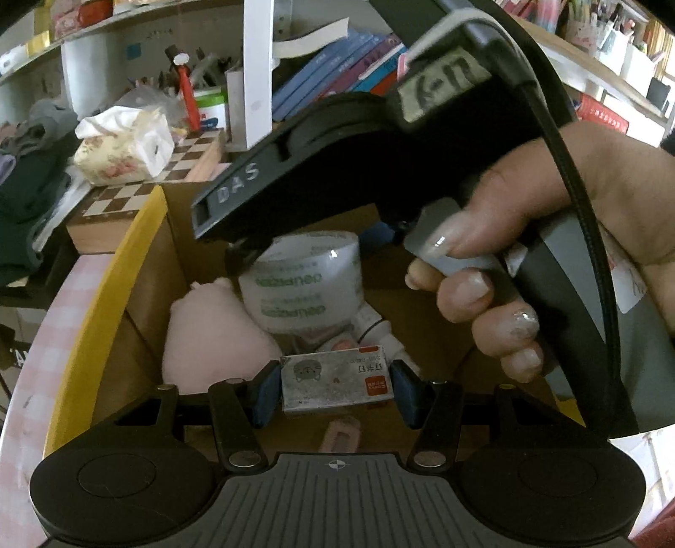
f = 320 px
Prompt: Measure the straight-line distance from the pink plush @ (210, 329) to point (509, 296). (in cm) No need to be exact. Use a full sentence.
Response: distance from the pink plush @ (210, 329) to point (509, 296) is roughly 16 centimetres

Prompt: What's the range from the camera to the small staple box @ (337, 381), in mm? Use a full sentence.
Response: From the lens, the small staple box @ (337, 381) is about 133 millimetres away.

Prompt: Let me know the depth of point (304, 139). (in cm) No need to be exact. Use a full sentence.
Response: Measured from the camera, point (304, 139) is 8 centimetres away.

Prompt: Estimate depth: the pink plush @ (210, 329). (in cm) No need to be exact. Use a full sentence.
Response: Seen from the camera, the pink plush @ (210, 329) lies at a depth of 17 centimetres.

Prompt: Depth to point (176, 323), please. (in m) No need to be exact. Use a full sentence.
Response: The z-distance from the camera to point (176, 323) is 0.18 metres.

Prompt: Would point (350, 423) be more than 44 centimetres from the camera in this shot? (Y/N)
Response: N.

